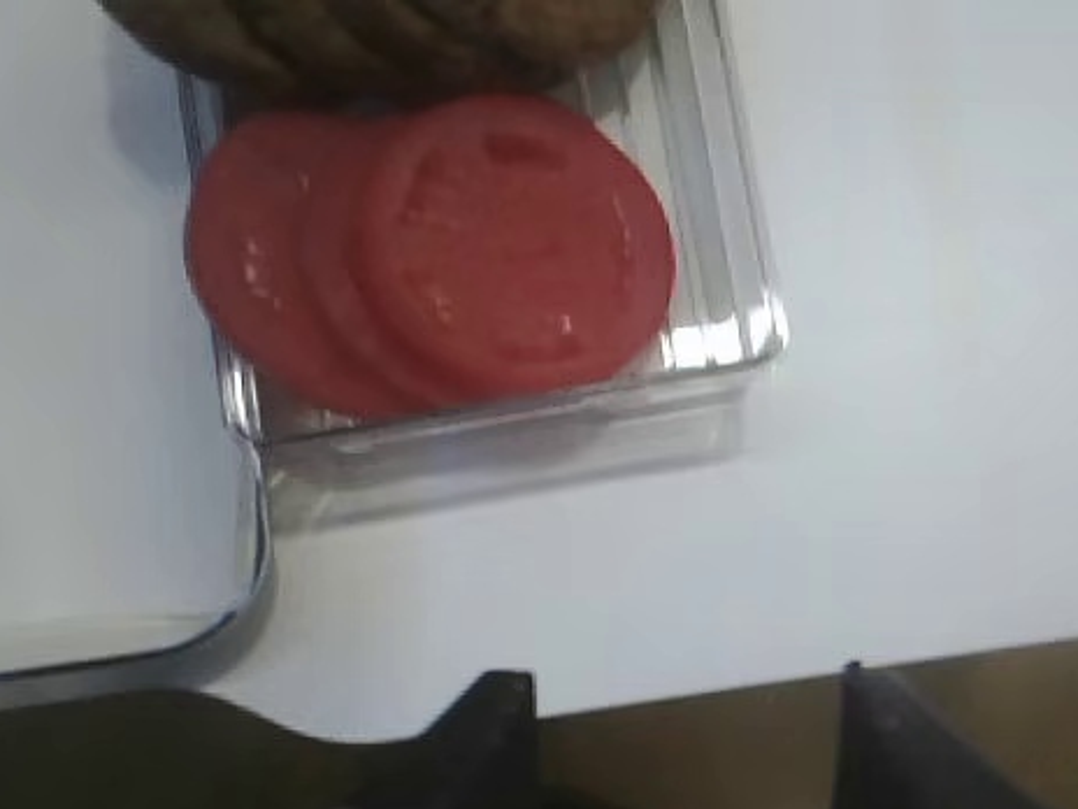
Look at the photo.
Edge to edge, the slice at (514, 254) spans 7.7 centimetres.
